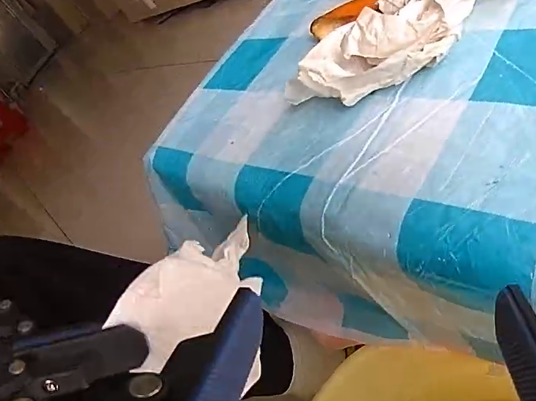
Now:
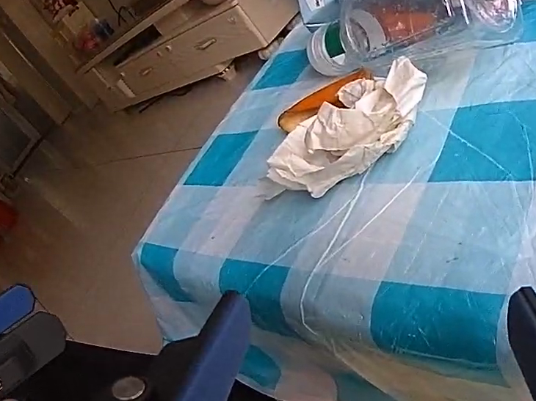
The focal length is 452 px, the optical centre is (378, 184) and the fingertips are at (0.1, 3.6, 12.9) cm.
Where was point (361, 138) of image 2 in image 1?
[403, 47]
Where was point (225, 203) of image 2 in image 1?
[247, 108]
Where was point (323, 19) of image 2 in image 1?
out of view
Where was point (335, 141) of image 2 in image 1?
[373, 47]
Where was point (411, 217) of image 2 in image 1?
[449, 135]
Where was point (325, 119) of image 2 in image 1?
[365, 24]
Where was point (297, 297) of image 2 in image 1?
[318, 209]
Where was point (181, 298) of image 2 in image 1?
[192, 205]
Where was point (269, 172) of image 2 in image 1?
[300, 75]
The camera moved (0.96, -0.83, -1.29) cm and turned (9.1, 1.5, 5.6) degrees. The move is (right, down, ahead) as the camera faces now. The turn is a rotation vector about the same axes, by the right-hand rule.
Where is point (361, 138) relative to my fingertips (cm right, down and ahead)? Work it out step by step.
Match in image 1: (403, 47)
Lens distortion: small
Without the rotation = (403, 47) rotated by (-9.1, -1.5, -5.6) degrees = (381, 121)
Shift in x = 381 − 361 = 20 px
Pixels from centre = 381 − 378 = 3 px
Depth = (focal length × move right − pixels from centre × move ahead) ÷ shift = (452 × 0.96 − 3 × (-1.29)) ÷ 20 = (433.92 − (-3.87)) ÷ 20 = 437.79 ÷ 20 = 21.9 cm
Right of the camera = (x − centre x) × depth ÷ focal length = (361 − 378) × 21.9 ÷ 452 = -0.8 cm
Down from the camera = (y − centre y) × depth ÷ focal length = (138 − 184) × 21.9 ÷ 452 = -2.2 cm
From the fingertips = (right, down, depth) − fingertips = (-0.8, -2.2, 21.9) − (0.1, 3.6, 12.9) = (-0.9, -5.8, 9.0) cm
If I closed now, would that point be between the fingertips? no
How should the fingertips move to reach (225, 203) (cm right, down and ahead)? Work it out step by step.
Match in image 1: (247, 108)
Lens distortion: small
Without the rotation = (247, 108) rotated by (-9.1, -1.5, -5.6) degrees = (232, 194)
Shift in y = 194 − 203 = -9 px, too small to triangulate
Depth ≈ 29.0 cm
Right of the camera ≈ -10.3 cm
Down from the camera ≈ 1.2 cm
From the fingertips = (right, down, depth) − fingertips = (-10.3, 1.2, 29.0) − (0.1, 3.6, 12.9) = (-10.4, -2.4, 16.1) cm
If I closed now, would that point be between the fingertips? no
